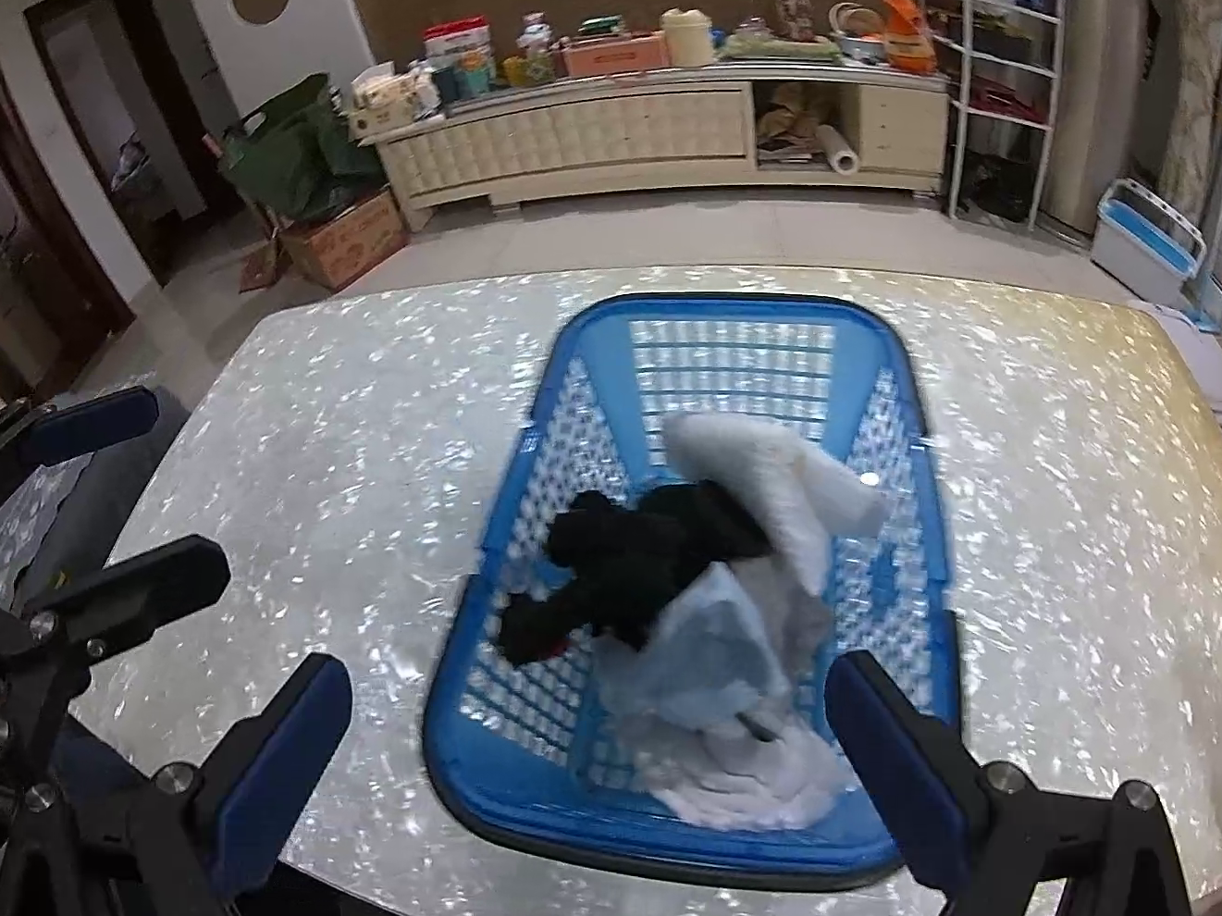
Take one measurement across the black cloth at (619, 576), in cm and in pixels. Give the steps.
True size ≈ 6.0 cm
Edges: (568, 507), (653, 621)
Apparent size = √((653 - 568)² + (621 - 507)²) = 142 px
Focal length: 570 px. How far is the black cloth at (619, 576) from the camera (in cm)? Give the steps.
Depth = focal length · true size / apparent size = 570 · 6.0 / 142 = 24.1 cm
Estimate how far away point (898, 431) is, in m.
0.229
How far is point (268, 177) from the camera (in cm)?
124.7
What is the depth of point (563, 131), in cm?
139.1
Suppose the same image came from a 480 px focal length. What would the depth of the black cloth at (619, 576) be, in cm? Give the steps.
Depth = focal length · true size / apparent size = 480 · 6.0 / 142 = 20.3 cm
